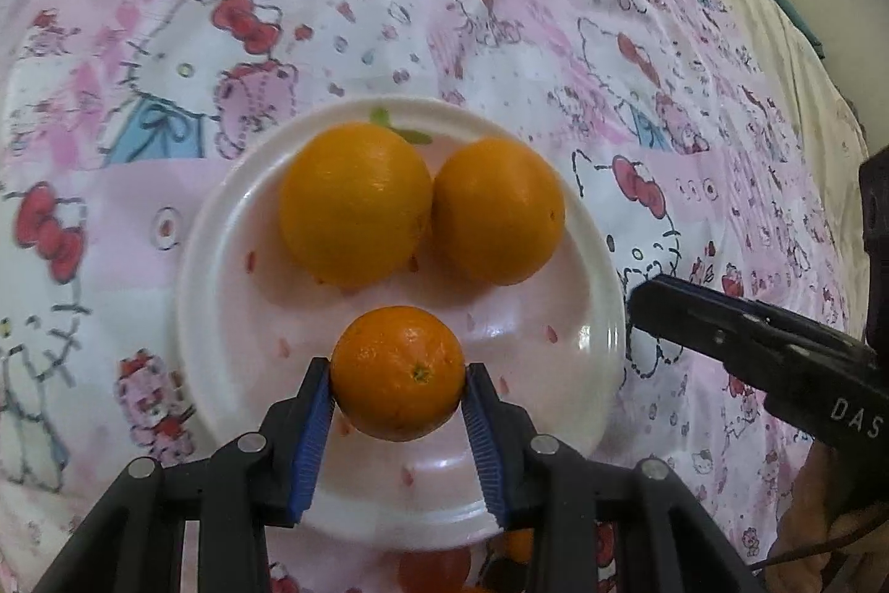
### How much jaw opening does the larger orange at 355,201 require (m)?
Approximately 0.05 m.

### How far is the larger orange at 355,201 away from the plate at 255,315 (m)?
Approximately 0.06 m.

